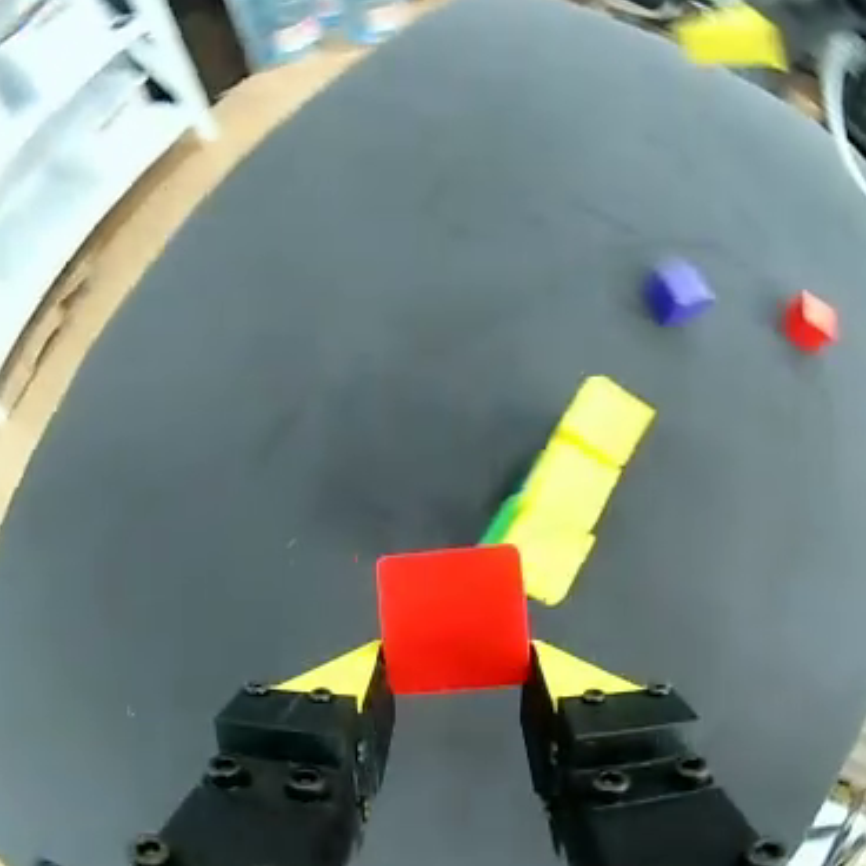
> With view-space z negative in front of the camera, would the red cube near (450, 603) or the purple cube near (676, 290) have a z of smaller magnitude? Choose the purple cube near (676, 290) or the red cube near (450, 603).
A. the red cube B. the purple cube
A
> Looking through the camera, which side of the yellow cube near (608, 420) does the red cube near (450, 603) not sit on, left or right?
A. right B. left
A
> To guide a person at the camera from the purple cube near (676, 290) to the red cube near (450, 603), do I say go left or right?
A. left B. right
A
> If the image were displayed upside down on a monitor, which of the purple cube near (676, 290) or the yellow cube near (608, 420) would a viewer see further up the screen?
A. the purple cube B. the yellow cube
B
> Would cropping away the left half of the photo leave the yellow cube near (608, 420) in it?
A. no B. yes
B
> If this image were a map with north pointing up, which of the purple cube near (676, 290) or the red cube near (450, 603) would lie further north?
A. the purple cube B. the red cube
A
